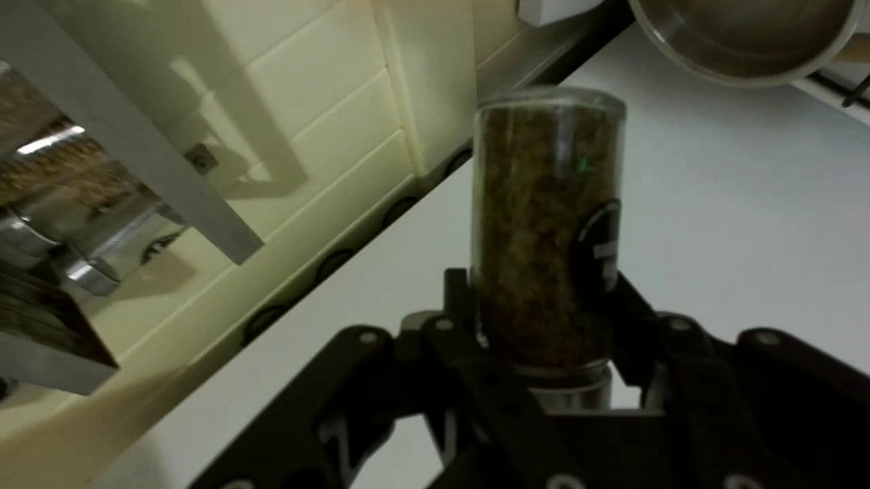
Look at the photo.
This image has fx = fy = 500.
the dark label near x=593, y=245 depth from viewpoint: 5.4 inches
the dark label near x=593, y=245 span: 0.9 inches
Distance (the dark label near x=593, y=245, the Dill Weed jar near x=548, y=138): 1.3 inches
